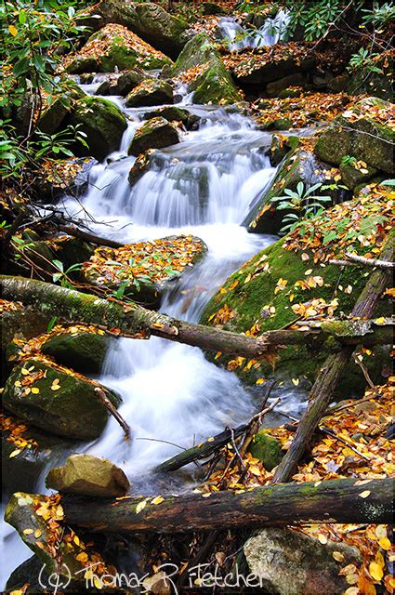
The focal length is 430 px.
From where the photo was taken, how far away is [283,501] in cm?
231

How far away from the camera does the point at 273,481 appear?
112 inches

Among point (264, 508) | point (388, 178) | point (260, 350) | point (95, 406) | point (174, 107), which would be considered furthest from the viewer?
point (174, 107)

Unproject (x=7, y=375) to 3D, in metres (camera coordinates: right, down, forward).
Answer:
(-2.30, 0.94, 5.19)

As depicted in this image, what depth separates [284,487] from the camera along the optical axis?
92.8 inches

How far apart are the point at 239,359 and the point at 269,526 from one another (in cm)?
271

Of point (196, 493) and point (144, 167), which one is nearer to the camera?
point (196, 493)

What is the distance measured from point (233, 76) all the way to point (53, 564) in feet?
50.9

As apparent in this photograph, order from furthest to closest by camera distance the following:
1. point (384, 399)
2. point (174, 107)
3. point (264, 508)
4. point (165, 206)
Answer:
1. point (174, 107)
2. point (165, 206)
3. point (384, 399)
4. point (264, 508)

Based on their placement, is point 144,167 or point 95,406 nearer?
point 95,406

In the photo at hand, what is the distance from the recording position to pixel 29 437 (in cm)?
454

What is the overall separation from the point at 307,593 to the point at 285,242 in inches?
159

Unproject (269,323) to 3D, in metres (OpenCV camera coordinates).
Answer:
(0.82, 0.29, 4.88)

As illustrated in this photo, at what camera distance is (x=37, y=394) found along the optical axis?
14.5 ft

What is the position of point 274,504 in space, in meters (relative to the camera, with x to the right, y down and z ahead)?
(0.42, 1.12, 2.32)

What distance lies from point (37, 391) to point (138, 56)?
56.4 feet

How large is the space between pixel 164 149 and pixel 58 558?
9.61 m

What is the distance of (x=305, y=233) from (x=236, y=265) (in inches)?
73.2

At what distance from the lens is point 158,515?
8.96 ft

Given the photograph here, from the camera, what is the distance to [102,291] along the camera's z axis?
4.28 metres

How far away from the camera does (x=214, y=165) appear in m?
9.51

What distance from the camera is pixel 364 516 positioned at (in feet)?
6.65
